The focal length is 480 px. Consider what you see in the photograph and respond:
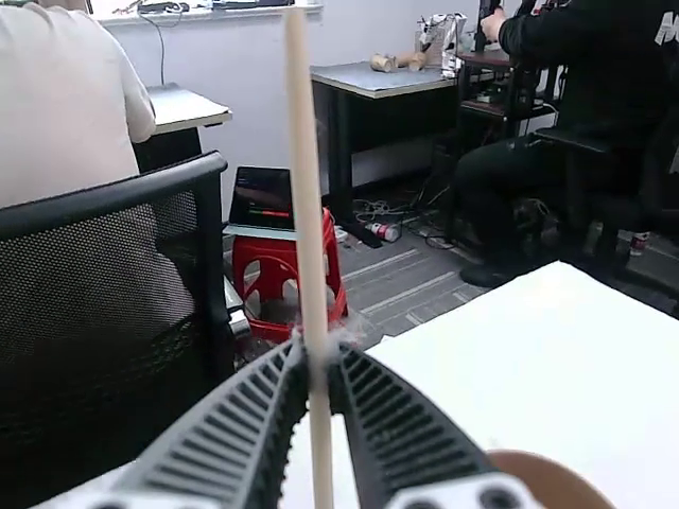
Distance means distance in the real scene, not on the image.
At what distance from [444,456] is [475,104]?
1.943 m

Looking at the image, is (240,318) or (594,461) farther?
(240,318)

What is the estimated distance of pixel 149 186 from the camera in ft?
1.615

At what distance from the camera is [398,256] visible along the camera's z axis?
2093 millimetres

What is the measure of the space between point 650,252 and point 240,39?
6.231 feet

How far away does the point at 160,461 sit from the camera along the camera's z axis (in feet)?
0.275

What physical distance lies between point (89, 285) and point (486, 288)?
1584mm

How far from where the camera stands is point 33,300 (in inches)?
19.97

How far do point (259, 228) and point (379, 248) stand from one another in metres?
0.861

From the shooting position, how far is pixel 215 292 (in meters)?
0.664

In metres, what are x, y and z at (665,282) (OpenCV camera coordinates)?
(1.245, 0.108, 1.834)

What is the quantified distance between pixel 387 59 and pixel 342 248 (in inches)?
32.44

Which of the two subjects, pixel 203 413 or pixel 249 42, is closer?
pixel 203 413

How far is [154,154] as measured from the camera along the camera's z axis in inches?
58.49

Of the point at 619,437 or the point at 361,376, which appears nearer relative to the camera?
the point at 361,376

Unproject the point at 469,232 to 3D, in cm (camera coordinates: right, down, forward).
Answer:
(58.6, -9.7, 216.4)

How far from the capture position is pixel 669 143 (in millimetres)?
1385

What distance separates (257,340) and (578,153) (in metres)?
1.193

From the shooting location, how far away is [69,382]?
1.922ft

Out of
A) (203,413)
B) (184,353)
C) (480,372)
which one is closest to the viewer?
(203,413)

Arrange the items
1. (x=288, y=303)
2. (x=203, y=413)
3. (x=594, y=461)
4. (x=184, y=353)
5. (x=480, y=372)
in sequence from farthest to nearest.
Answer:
(x=288, y=303), (x=184, y=353), (x=480, y=372), (x=594, y=461), (x=203, y=413)

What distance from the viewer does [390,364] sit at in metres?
0.497

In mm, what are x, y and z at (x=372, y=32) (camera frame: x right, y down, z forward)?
(149, -1000, 2165)
